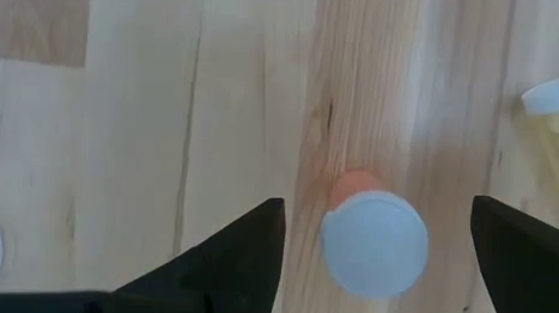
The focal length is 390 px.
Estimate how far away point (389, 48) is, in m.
0.153
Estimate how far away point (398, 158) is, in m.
0.157
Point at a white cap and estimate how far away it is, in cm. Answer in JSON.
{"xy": [374, 241], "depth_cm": 9.5}
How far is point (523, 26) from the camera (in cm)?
15.4
